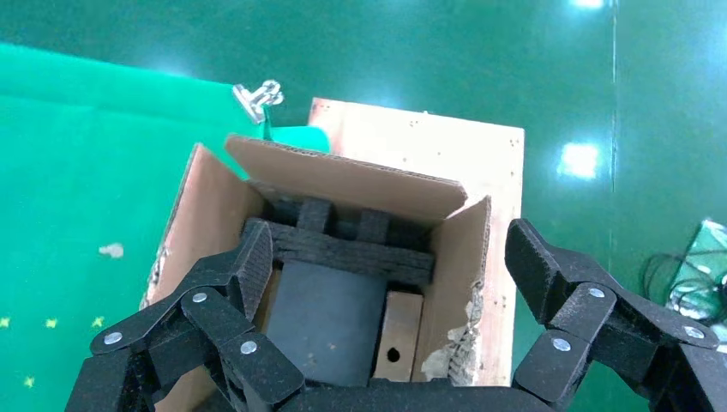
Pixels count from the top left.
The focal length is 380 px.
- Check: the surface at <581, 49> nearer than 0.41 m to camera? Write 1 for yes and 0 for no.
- 0
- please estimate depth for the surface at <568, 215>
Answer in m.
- 0.498 m
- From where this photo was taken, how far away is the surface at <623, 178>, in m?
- 0.507 m
